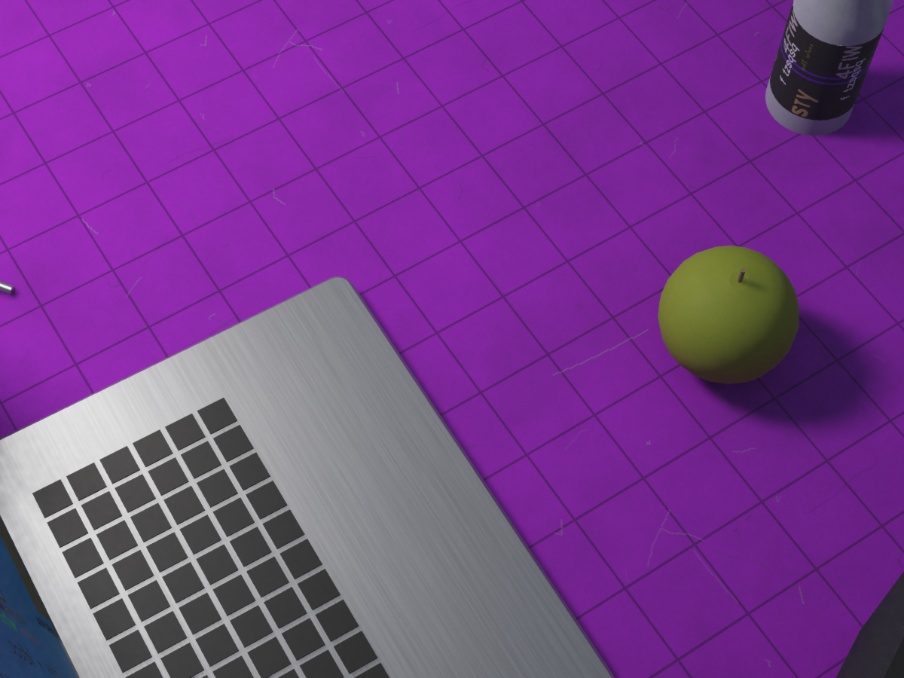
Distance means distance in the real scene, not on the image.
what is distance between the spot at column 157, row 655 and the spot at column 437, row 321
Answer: 24.2 cm
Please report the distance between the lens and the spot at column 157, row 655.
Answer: 74.7 cm
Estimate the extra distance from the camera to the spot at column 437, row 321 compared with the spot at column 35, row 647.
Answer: 17.8 cm
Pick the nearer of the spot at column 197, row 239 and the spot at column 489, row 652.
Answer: the spot at column 489, row 652
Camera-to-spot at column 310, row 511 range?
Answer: 78.7 cm
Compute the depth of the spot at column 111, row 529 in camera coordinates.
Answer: 77.9 cm
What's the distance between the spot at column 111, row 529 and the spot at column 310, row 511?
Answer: 10.2 cm
